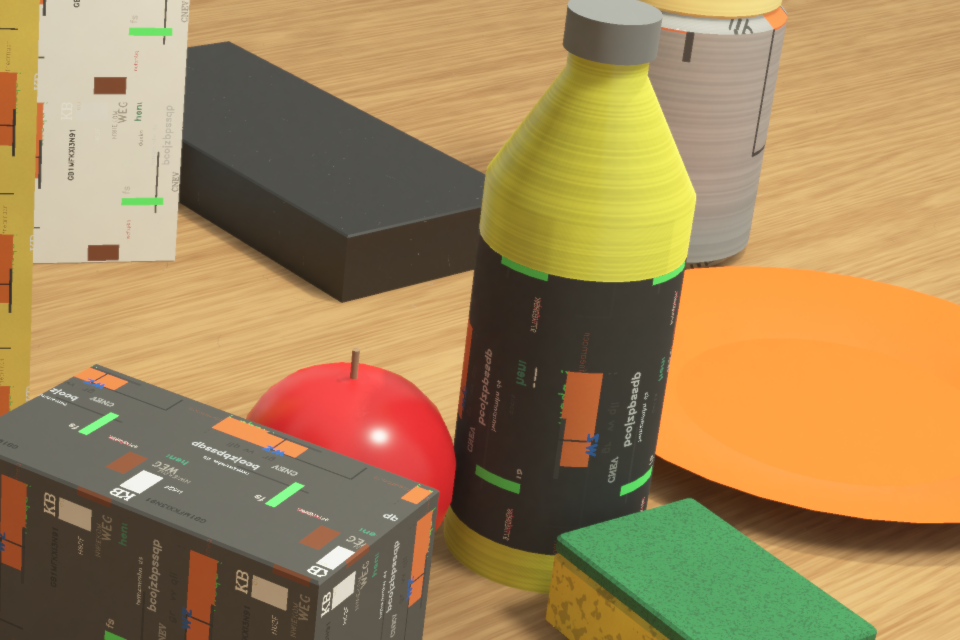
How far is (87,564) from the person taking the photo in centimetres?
62.8

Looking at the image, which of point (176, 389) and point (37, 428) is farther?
point (176, 389)

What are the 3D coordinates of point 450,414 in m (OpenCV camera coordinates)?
(-0.011, 0.036, 0.859)

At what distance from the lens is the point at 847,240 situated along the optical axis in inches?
42.00

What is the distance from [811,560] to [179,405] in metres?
0.25

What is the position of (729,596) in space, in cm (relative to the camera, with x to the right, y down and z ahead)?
(7.8, 8.6, 69.5)

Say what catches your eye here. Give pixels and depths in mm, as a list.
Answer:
- bottle (571,306): 704 mm
- plate (817,392): 903 mm

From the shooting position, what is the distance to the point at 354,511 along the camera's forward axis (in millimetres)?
624

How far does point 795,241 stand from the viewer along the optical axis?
1058 millimetres

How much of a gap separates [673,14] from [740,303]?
128mm

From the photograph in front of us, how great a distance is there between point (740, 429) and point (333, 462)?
260 millimetres

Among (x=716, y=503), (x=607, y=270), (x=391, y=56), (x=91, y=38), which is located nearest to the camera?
(x=607, y=270)

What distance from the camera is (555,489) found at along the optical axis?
0.73 meters

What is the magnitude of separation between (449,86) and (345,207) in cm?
26.7

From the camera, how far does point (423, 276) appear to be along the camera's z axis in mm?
966

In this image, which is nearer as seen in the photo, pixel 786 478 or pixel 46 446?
pixel 46 446

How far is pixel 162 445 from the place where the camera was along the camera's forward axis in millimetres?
647

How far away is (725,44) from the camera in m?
0.96
